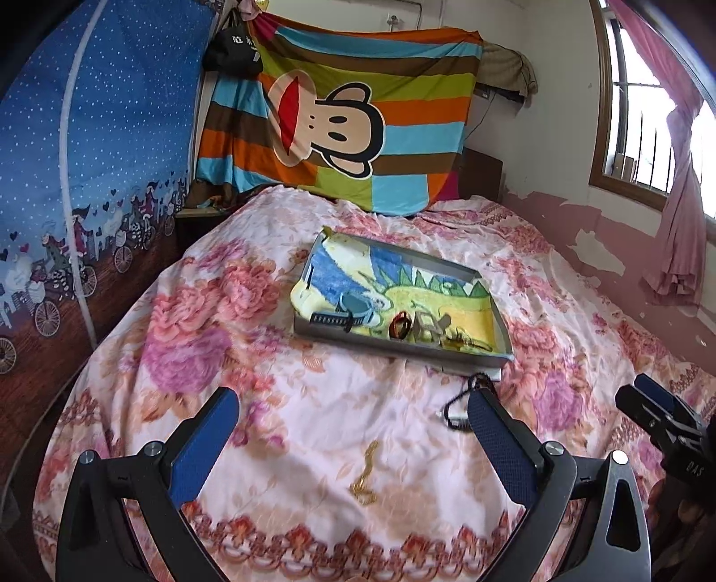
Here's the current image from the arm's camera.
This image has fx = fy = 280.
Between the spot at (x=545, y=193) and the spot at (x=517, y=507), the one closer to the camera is the spot at (x=517, y=507).
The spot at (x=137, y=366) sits 0.26m from the camera.
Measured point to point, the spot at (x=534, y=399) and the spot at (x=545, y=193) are 1.59m apart.
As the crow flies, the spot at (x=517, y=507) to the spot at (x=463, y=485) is 0.07m.
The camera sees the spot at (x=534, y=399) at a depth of 0.33m.
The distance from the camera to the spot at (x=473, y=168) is 1.61m.
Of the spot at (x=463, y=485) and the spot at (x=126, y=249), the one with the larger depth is the spot at (x=126, y=249).
